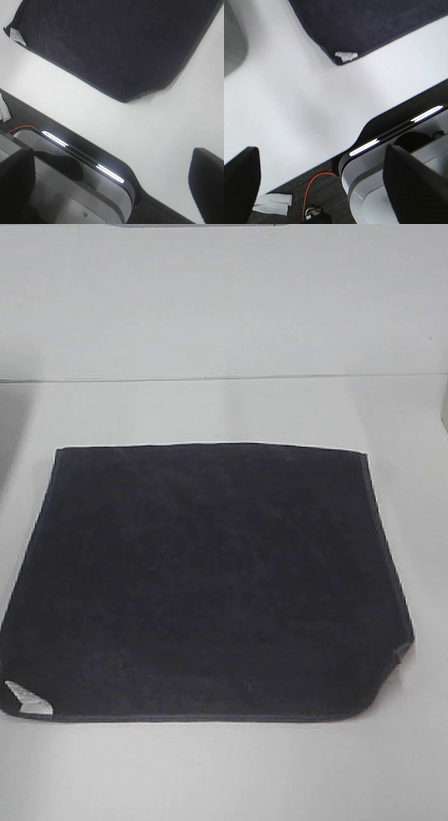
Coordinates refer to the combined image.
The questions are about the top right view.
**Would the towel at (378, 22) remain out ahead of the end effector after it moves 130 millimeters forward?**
Yes.

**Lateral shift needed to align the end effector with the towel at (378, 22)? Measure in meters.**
Right: 0.094 meters.

